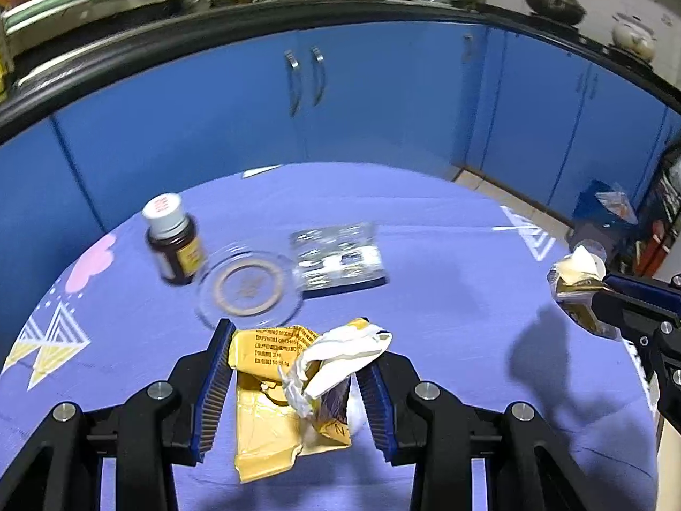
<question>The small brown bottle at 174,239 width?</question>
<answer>1.6 inches</answer>
